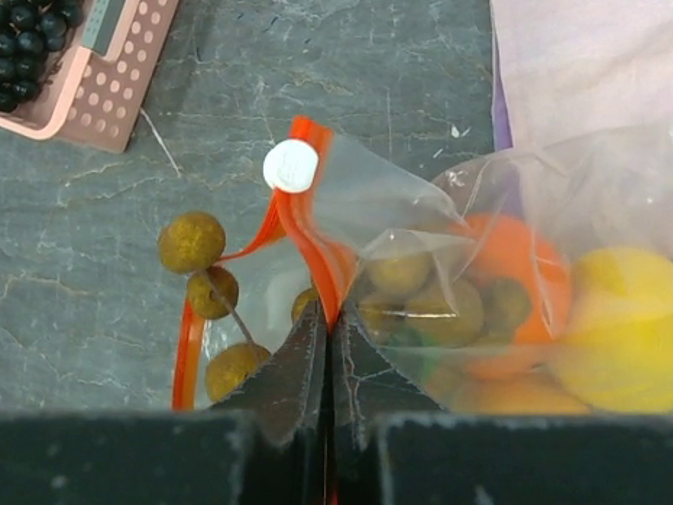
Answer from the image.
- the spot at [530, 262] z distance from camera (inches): 12.9
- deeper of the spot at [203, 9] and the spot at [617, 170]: spot at [203, 9]
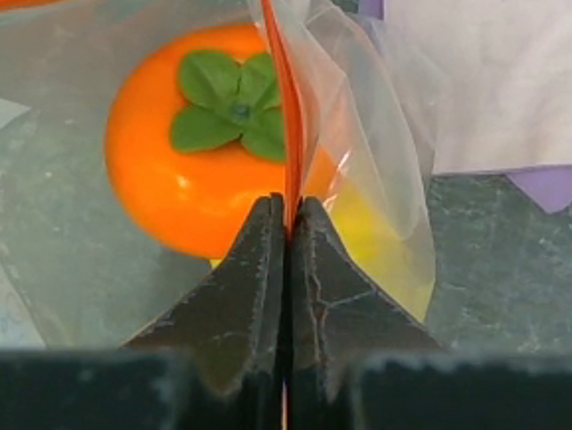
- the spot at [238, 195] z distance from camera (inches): 9.6
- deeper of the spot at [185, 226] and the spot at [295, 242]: spot at [185, 226]
